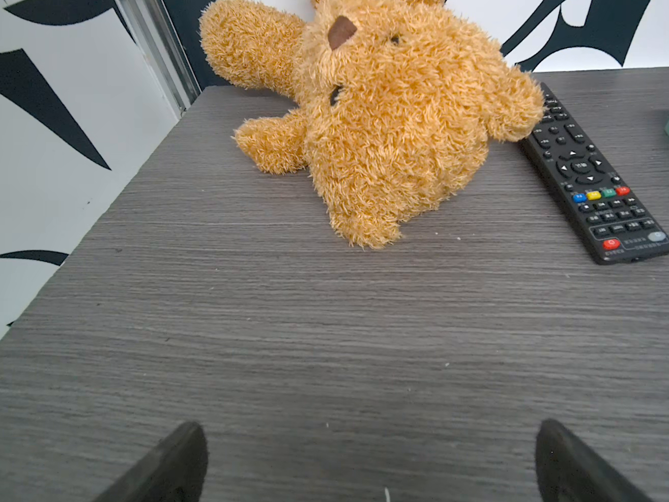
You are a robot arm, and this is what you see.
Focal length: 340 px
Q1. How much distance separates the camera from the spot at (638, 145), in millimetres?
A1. About 249 mm.

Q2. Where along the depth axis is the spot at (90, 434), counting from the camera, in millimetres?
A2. About 185 mm.

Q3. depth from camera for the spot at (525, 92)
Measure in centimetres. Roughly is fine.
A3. About 18 cm.

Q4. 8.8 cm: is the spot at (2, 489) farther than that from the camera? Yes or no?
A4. Yes.

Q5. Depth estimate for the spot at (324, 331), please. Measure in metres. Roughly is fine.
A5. About 0.20 m.

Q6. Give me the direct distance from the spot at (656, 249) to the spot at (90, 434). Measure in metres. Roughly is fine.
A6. About 0.32 m.

